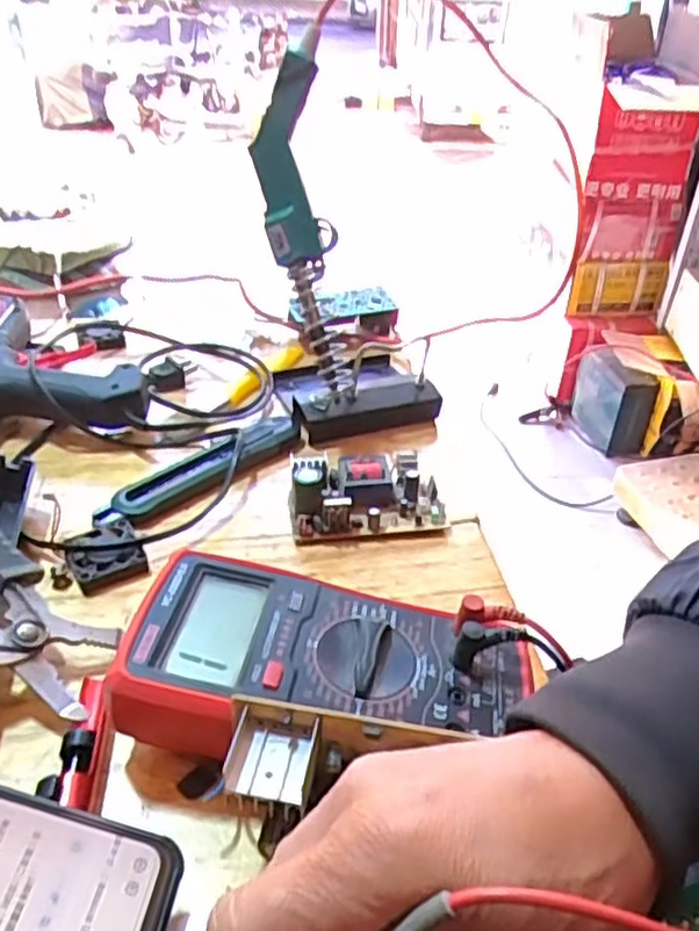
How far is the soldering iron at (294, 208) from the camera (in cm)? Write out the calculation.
Edge pixels: (313, 22), (331, 391)
True size parallel to the image plane ~ 24.5 cm
Size in the image = sqrt((331 - 313)**2 + (391 - 22)**2) = 369 px
Focal length ~ 750 px
Depth = focal length * true size / size in the image = 750 * 24.5 / 369 = 49.8 cm
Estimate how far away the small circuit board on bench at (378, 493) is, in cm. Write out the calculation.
Edge pixels: (289, 501), (437, 487)
True size parallel to the image plane ~ 9.5 cm
Size in the image = sqrt((437 - 289)**2 + (501 - 487)**2) = 149 px
Depth = focal length * true size / size in the image = 750 * 9.5 / 149 = 47.8 cm
